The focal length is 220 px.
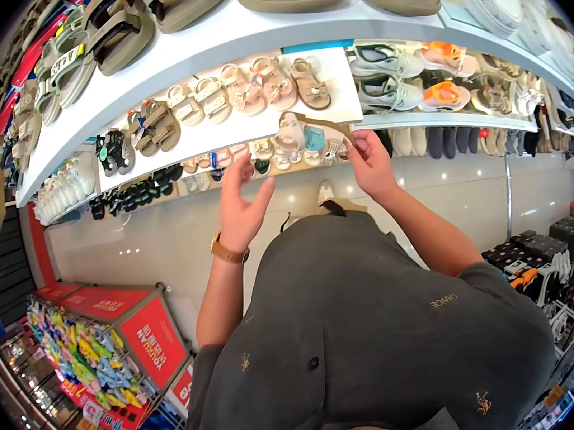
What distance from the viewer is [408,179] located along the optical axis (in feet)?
4.162

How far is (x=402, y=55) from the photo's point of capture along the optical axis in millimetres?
458

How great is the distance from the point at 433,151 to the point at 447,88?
52.6cm

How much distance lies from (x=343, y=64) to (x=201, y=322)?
709mm

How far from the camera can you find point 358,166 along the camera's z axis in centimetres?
37.5

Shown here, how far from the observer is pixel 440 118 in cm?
64.9

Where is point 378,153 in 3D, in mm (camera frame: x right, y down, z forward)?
(162, -110, 358)

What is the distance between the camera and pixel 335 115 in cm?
52.7

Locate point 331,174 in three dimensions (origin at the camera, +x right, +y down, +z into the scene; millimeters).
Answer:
(305, -281, 1485)

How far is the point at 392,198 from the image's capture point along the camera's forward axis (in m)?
0.369

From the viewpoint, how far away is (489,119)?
58.7 centimetres

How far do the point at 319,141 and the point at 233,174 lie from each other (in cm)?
17.6

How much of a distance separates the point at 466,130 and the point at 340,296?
136.4 centimetres

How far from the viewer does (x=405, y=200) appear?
0.362m

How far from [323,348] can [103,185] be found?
941mm

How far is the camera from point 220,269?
348 mm

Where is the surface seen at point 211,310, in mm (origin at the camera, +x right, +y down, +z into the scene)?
(-134, 167, 345)

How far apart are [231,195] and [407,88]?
2.173 feet
